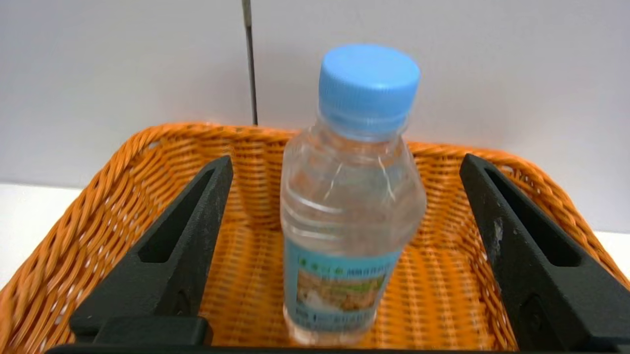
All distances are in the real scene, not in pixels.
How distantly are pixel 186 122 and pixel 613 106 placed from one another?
0.31 metres

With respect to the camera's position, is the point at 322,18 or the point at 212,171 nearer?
the point at 212,171

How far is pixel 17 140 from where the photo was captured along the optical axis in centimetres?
26.6

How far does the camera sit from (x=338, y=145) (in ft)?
0.41

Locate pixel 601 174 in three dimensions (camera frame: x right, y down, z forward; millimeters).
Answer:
(243, -4, 271)

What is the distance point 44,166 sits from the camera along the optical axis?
0.28 meters

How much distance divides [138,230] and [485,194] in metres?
0.20

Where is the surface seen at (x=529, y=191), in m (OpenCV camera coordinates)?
(0.148, 0.009, 0.221)

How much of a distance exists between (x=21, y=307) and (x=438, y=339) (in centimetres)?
23.3

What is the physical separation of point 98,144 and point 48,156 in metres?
0.05

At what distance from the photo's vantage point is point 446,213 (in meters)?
0.26

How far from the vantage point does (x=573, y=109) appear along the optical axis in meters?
0.23

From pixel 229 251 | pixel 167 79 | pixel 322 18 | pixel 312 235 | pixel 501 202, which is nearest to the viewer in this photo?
pixel 501 202

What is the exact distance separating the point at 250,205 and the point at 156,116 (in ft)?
0.33

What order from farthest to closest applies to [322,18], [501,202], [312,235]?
[322,18] > [312,235] > [501,202]

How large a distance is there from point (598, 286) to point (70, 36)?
11.30 inches

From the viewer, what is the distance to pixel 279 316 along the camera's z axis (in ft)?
0.73

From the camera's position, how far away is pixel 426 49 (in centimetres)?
20.6

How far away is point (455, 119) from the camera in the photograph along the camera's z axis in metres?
0.24

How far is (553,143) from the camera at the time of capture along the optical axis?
252 millimetres

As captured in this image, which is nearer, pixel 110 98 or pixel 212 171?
pixel 212 171

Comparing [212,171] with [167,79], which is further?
[167,79]

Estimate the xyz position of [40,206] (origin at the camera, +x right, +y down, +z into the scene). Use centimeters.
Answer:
(-24.9, 2.4, 28.5)
